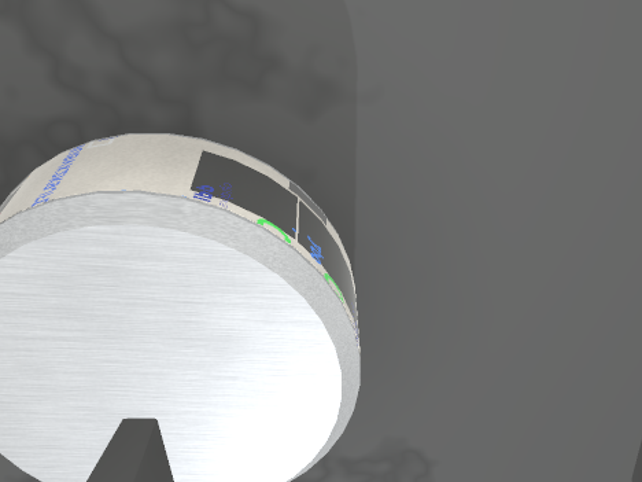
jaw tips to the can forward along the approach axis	2.3 cm
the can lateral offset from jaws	4.6 cm to the left
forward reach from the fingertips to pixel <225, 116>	5.8 cm
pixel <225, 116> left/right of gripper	left
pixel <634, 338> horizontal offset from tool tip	6.4 cm to the right
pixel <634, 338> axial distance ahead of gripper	6.7 cm
